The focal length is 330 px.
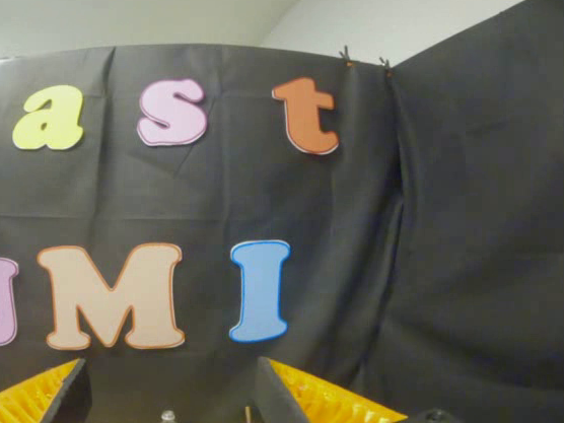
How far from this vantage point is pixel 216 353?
79.4 centimetres

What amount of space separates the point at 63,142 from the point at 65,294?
475 millimetres

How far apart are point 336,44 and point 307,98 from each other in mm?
778

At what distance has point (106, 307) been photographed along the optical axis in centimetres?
69.9

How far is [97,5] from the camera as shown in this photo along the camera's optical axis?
1434 millimetres

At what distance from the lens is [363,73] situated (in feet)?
3.62

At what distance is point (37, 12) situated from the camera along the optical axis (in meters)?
1.26

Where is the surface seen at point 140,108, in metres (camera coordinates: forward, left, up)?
(0.830, 0.385, 0.347)

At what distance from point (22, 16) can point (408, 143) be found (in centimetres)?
229.5

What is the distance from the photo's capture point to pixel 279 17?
1.97 m

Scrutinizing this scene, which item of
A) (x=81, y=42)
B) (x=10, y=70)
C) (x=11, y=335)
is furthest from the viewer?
(x=81, y=42)

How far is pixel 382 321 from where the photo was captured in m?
0.97

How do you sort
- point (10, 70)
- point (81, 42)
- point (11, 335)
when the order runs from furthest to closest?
point (81, 42) > point (10, 70) > point (11, 335)

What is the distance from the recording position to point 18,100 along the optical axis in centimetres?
66.1

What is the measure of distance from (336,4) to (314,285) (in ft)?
5.40

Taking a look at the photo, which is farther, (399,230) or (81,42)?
(81,42)

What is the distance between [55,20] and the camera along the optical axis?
55.57 inches

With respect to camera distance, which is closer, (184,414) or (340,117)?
(184,414)

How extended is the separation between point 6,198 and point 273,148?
0.77m

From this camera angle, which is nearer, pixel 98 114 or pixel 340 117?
pixel 98 114

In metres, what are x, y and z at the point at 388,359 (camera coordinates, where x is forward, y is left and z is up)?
(0.897, -0.371, -0.500)

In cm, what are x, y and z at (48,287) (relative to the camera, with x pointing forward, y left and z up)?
(64.8, 58.1, -22.3)

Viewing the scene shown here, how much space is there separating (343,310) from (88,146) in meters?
0.91
